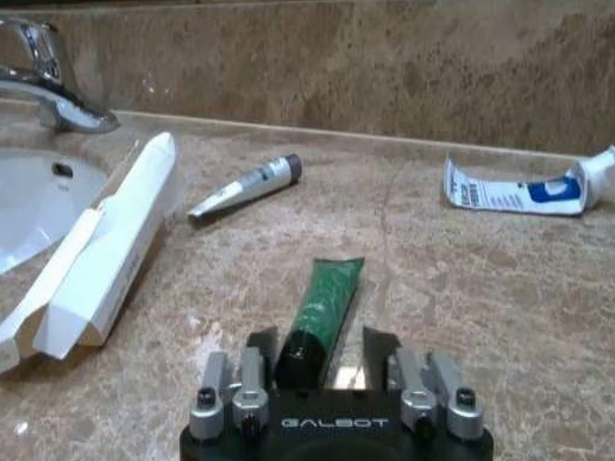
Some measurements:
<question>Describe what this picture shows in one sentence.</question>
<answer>A robot gripper faces several tubes and a long white carton lying on a brown marbled counter next to a sink.</answer>
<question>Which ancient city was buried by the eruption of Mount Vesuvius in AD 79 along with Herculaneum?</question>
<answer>Pompeii</answer>
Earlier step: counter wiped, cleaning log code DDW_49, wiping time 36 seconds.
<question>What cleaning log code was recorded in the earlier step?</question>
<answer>DDW_49</answer>
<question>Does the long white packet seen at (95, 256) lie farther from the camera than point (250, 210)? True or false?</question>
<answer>false</answer>
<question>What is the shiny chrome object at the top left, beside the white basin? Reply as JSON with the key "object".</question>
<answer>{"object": "faucet"}</answer>
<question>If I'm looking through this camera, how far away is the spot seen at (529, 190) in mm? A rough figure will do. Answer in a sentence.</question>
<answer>I'd say 356 millimeters.</answer>
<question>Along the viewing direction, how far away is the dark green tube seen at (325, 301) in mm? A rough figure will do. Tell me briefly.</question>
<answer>Close to 232 millimeters.</answer>
